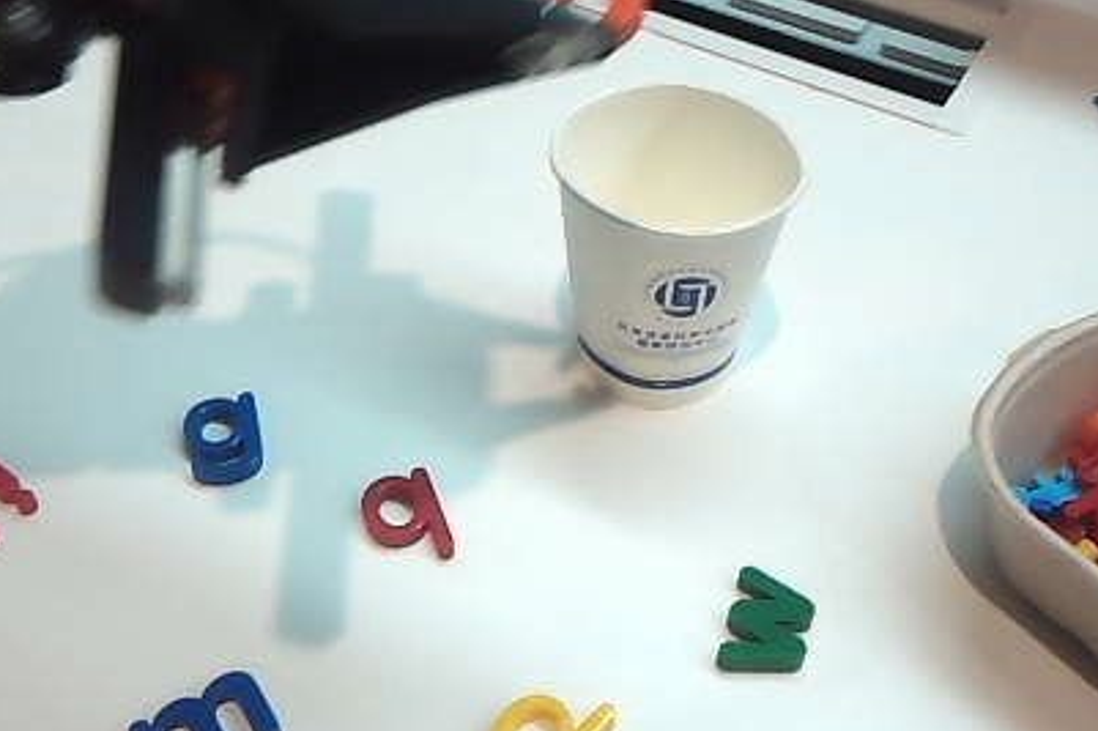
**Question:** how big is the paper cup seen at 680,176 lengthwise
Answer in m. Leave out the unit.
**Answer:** 0.098

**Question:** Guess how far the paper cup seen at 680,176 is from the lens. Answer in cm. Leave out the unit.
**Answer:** 40.4

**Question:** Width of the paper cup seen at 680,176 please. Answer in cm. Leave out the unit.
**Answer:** 6.3

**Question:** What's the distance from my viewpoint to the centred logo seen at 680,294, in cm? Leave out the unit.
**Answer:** 36.5

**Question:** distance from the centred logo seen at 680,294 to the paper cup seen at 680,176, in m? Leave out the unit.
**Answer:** 0.056

